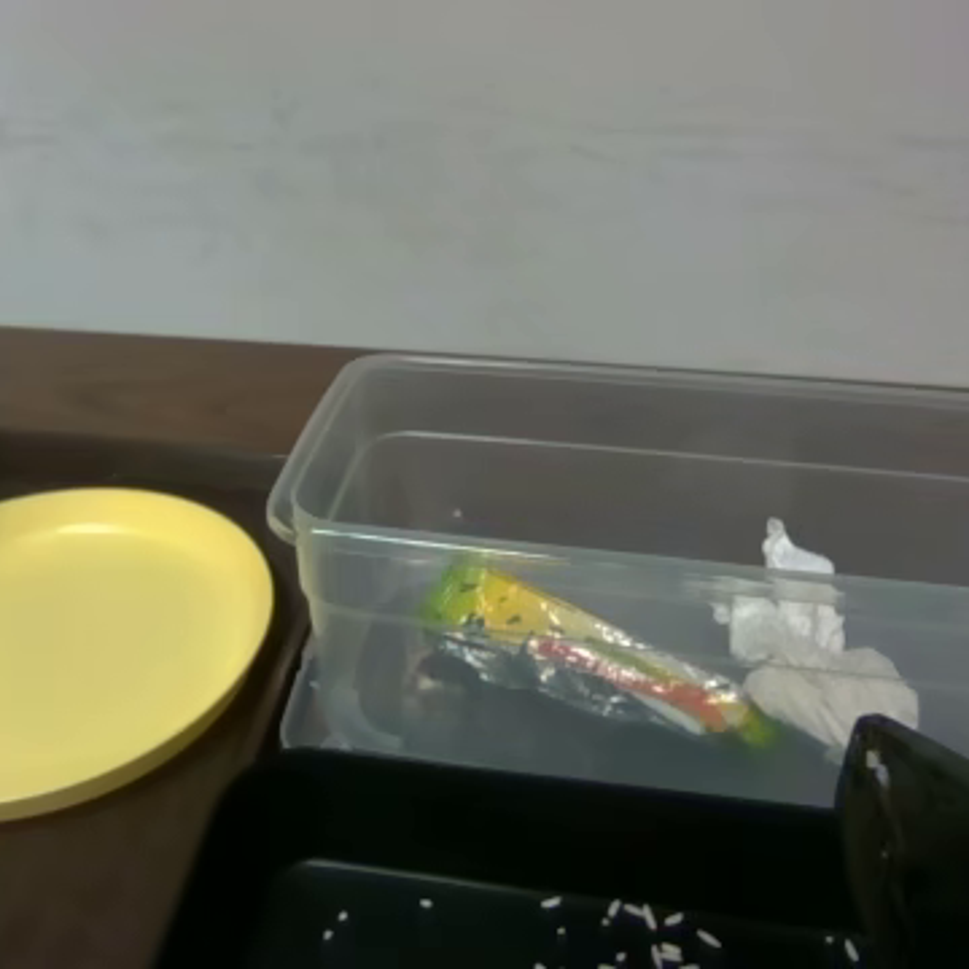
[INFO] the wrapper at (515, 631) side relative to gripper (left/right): right
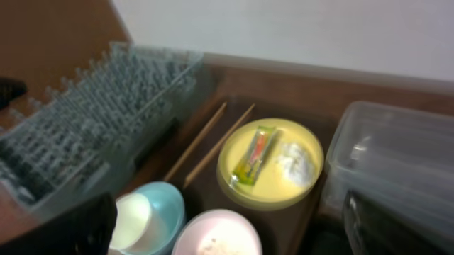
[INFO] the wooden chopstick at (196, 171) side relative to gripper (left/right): left
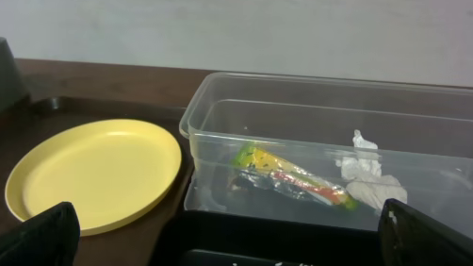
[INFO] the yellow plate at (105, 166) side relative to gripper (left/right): left
